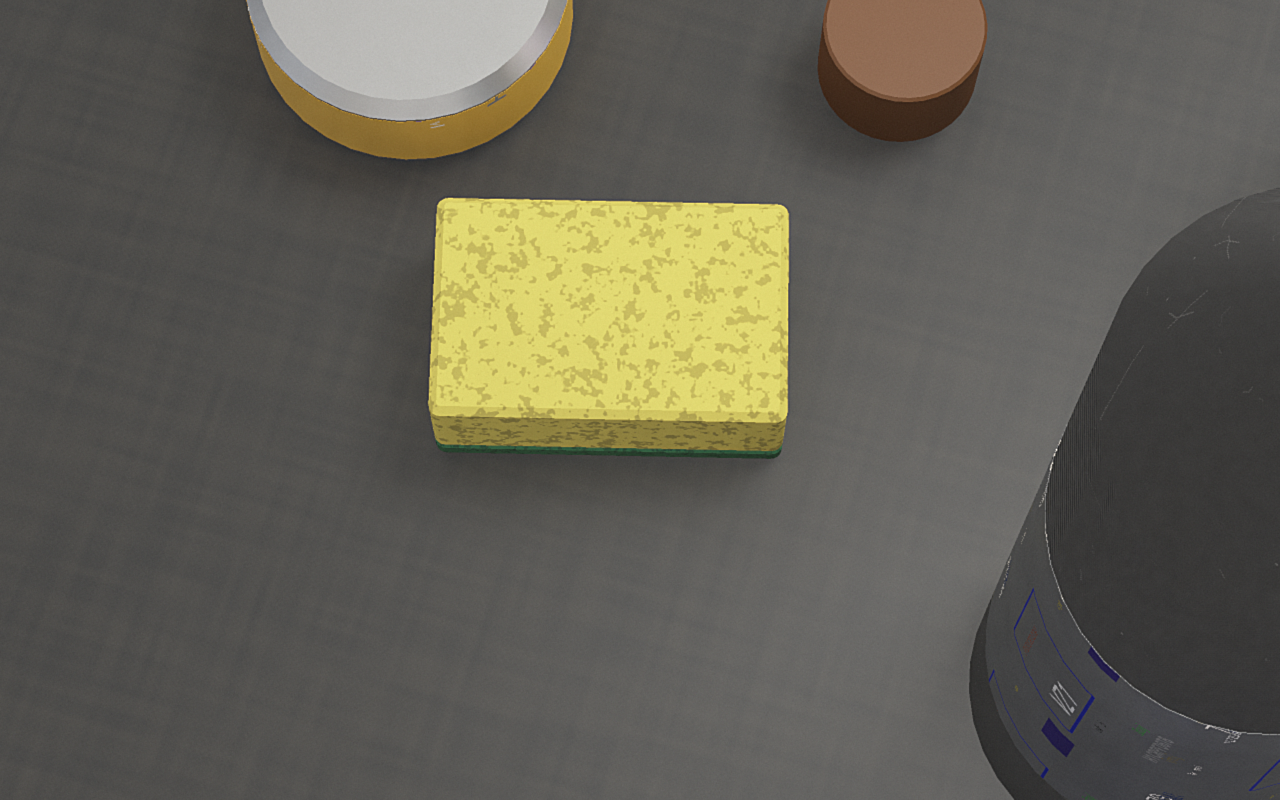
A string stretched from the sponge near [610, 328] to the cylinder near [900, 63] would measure 0.106 m.
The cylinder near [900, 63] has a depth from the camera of 0.815 m.
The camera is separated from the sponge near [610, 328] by 0.787 m.
